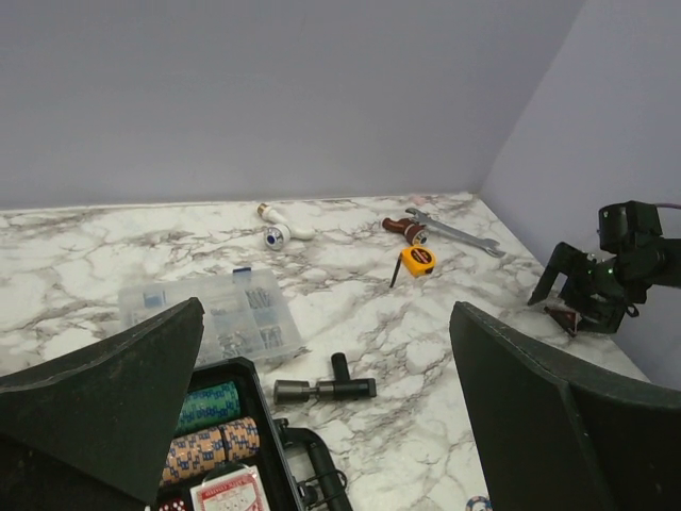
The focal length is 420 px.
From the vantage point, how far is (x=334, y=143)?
75.5 cm

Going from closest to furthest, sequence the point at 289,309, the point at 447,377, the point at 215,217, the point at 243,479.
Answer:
1. the point at 243,479
2. the point at 289,309
3. the point at 447,377
4. the point at 215,217

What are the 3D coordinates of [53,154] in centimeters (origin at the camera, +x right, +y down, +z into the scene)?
(-41.0, -15.0, 58.4)

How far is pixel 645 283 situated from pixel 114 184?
0.78 meters

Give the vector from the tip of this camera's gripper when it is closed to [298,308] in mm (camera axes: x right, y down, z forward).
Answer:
(-60, 51, 469)

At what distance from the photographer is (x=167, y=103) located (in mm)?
595

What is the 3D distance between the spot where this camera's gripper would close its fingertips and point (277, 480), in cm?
32.7

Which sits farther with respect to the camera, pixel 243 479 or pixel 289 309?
pixel 289 309

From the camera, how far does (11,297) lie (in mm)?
513

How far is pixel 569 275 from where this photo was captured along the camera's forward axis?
26.52 inches

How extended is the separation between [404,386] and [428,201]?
1.588 ft

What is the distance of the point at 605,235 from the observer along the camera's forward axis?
589 millimetres

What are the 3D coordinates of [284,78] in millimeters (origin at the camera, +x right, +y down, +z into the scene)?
(-90, -279, 635)

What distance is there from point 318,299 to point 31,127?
17.96 inches

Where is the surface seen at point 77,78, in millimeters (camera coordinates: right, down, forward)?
(-343, -235, 530)

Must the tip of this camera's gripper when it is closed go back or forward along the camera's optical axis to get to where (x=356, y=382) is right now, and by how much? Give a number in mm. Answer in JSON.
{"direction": "forward", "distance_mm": 377}

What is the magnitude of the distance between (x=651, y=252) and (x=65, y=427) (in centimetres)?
60.7

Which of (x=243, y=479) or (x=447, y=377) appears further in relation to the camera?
(x=447, y=377)

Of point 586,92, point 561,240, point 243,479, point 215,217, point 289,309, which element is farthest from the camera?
point 561,240

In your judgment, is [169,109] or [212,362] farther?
[169,109]

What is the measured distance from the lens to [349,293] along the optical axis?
2.185 ft

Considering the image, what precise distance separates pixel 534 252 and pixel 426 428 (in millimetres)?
536

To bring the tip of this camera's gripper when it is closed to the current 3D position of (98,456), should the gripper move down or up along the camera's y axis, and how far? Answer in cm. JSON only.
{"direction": "down", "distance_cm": 2.3}

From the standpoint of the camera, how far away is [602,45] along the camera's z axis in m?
0.73

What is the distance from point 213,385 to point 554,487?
17.18 inches

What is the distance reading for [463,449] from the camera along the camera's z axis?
0.52 m

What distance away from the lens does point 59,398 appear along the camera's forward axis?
0.07m
